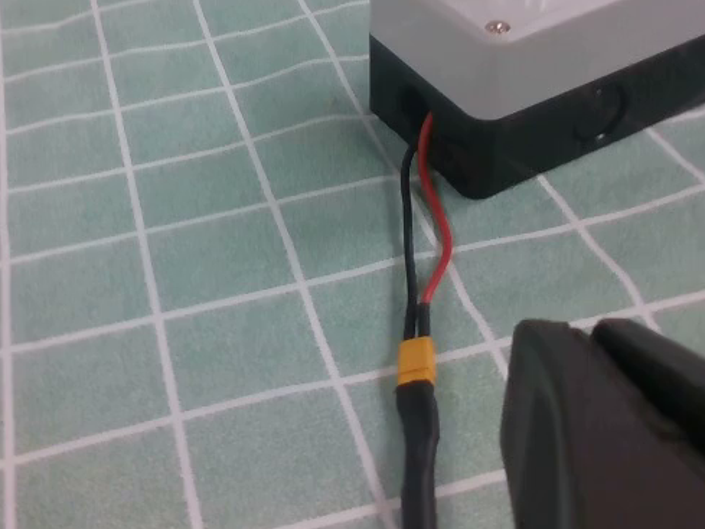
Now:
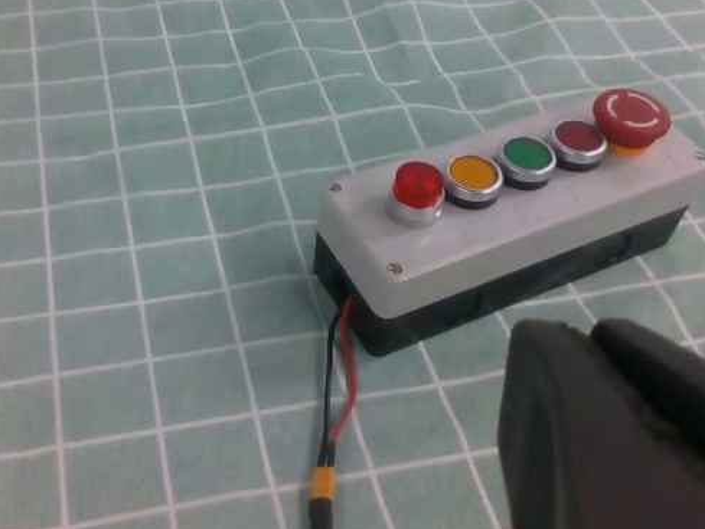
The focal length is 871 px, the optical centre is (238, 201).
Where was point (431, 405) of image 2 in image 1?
[571, 250]
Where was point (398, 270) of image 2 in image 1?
[504, 28]
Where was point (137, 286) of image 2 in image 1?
[124, 150]
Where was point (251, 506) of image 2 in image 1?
[304, 406]
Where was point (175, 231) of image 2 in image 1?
[173, 86]
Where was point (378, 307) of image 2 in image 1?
[475, 106]
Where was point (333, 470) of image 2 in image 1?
[430, 343]
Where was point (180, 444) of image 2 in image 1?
[190, 334]
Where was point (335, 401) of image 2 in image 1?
[421, 257]
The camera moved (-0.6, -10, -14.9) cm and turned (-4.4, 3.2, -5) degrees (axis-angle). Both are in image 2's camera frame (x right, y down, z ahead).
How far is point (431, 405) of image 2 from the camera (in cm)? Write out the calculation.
In image 1: (571, 250)
Lens distortion: small
With the camera's turn undone = (571, 250) rotated by (4.4, -3.2, 5) degrees = (513, 209)
Disparity in y = 209 - 405 = -196 px
Pixels from centre = 209 - 201 = 8 px
Depth = (focal length × move down - pixels from centre × move ahead) / disparity = (871 × (-10) - 8 × (-14.9)) / (-196) = (-8710 - (-119.2)) / (-196) = -8590.8 / (-196) = 43.8 cm
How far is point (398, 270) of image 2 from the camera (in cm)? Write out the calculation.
In image 1: (504, 28)
Lens distortion: small
With the camera's turn undone = (504, 28) rotated by (4.4, -3.2, 5) degrees = (473, -17)
Disparity in y = -17 - 270 = -287 px
Pixels from centre = -17 - 201 = -218 px
Depth = (focal length × move down - pixels from centre × move ahead) / disparity = (871 × (-10) - (-218) × (-14.9)) / (-287) = (-8710 - 3248.2) / (-287) = -11958.2 / (-287) = 41.7 cm
